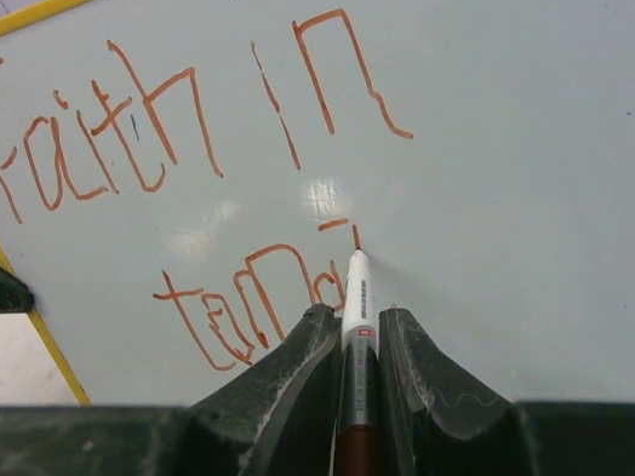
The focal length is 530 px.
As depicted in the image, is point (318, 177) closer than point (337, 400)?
No

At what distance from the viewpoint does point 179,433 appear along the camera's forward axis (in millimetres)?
33

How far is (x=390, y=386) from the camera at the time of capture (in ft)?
0.31

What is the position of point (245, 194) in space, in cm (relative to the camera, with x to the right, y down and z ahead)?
(-3.1, -1.9, 23.6)

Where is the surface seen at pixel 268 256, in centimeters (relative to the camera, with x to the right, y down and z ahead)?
(-2.2, 0.8, 24.4)

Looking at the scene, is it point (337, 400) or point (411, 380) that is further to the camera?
point (337, 400)

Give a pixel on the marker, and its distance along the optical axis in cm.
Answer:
(358, 292), 17.5 cm

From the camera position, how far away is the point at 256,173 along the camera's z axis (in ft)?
0.76

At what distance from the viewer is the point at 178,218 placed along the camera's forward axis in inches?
9.76

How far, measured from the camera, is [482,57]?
19.3 centimetres

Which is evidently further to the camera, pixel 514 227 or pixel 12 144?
pixel 12 144

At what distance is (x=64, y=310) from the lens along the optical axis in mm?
283

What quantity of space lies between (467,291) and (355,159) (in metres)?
0.08

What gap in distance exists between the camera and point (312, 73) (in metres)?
0.21

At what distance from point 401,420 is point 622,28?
0.562ft

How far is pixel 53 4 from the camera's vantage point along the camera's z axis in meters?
0.23

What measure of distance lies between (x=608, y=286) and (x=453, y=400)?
0.564 feet

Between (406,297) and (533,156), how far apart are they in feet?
0.27
